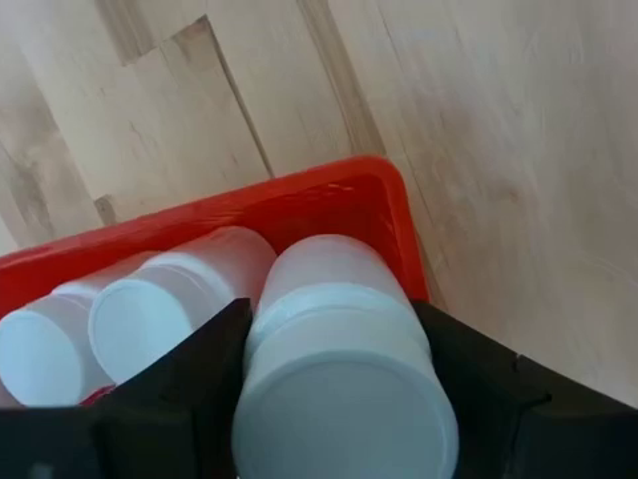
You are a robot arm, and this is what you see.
- Compared with point (477, 152), is the bottle located at (340, 379) closer to the camera?
- yes
- Find which of point (251, 77) and point (382, 300) lies farther from the camera. Answer in a sentence.
- Of point (251, 77) and point (382, 300), the more distant from the viewpoint is point (251, 77).
- camera to point (193, 87) distance pls
Report lengths in cm. Answer in a sentence.
- The distance between the lens and point (193, 87) is 17.3 cm.
- Depth-wise, which is further back, point (448, 40) or point (422, 459)? Answer in a sentence.
- Measured from the camera, the farther of point (448, 40) and point (422, 459) is point (448, 40).
- Is point (250, 162) at less than 7 cm from the camera?
- no
